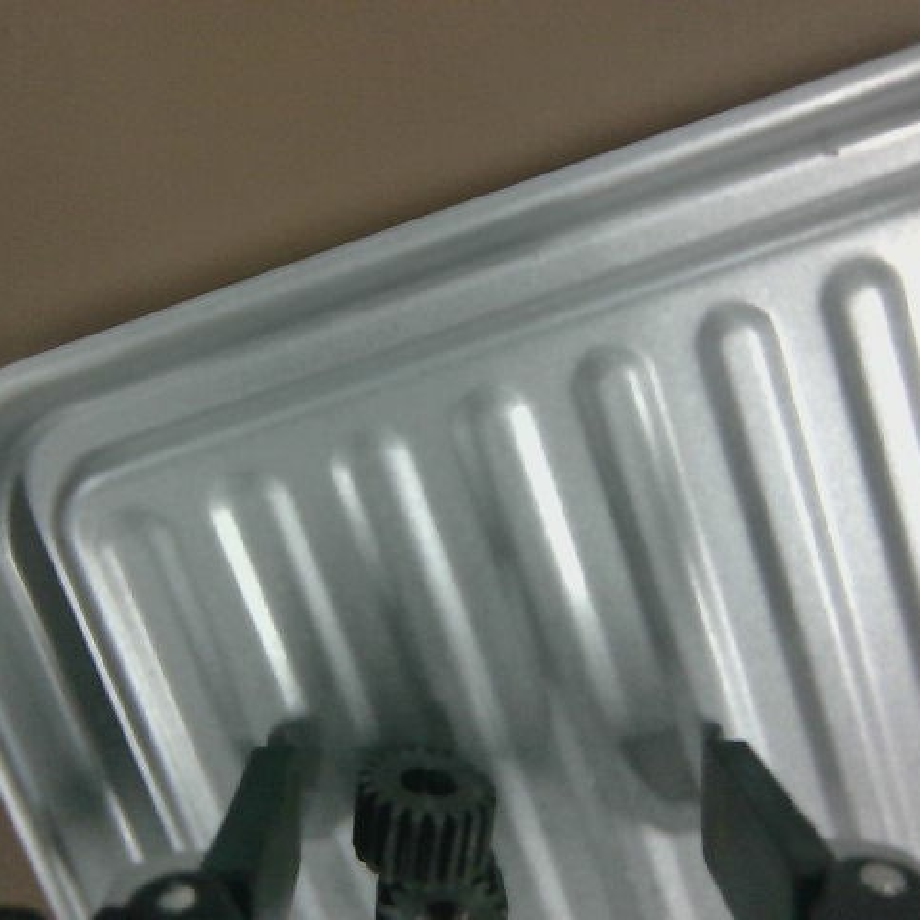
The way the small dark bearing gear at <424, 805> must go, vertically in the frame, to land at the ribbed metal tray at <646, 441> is up.
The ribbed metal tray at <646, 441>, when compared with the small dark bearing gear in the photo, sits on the right.
